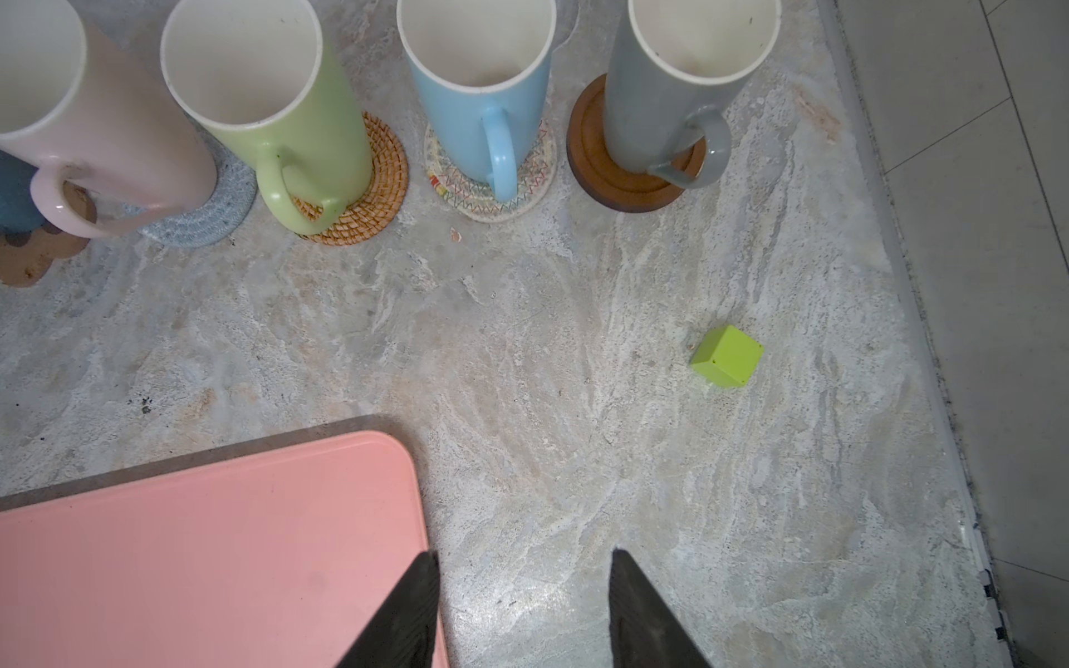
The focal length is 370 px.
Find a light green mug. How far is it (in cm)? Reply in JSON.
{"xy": [254, 75], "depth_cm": 22.8}
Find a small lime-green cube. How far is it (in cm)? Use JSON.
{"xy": [725, 358], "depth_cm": 26.1}
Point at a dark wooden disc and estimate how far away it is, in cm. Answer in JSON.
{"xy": [629, 191], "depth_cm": 29.3}
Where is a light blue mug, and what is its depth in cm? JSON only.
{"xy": [476, 45], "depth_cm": 23.9}
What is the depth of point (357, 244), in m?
0.296
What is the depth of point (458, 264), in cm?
29.6
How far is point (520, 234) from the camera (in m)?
0.299
